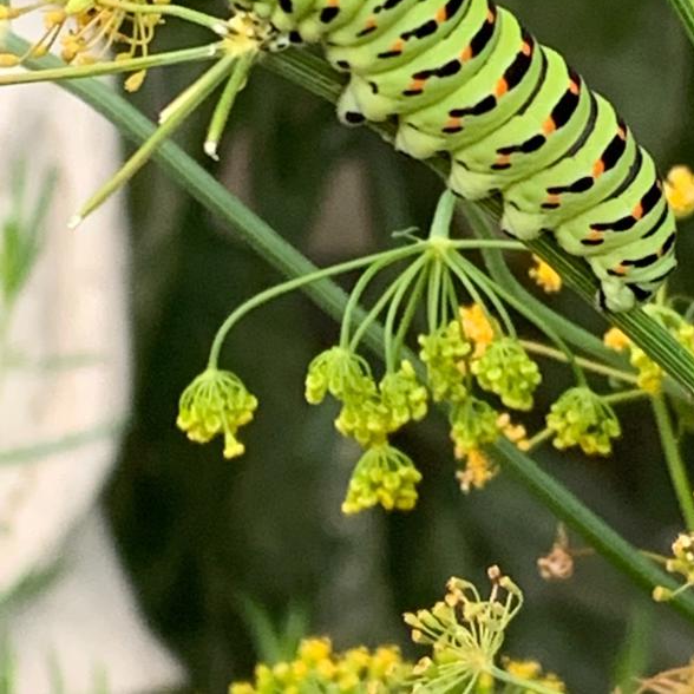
How far is the umbel flower head at (216, 410) located from the dill flower head at (464, 633)?

Approximately 0.024 m

Checking: how far is the caterpillar body segment from my camera right now?

Approximately 0.143 m

Can you tell how far the umbel flower head at (216, 410) is from the camera?

Approximately 0.150 m

how far away is the dill flower head at (464, 633) from the camera in this shot

Approximately 0.154 m

Tell me the distance between the camera and the spot at pixel (615, 152).

Approximately 0.152 m

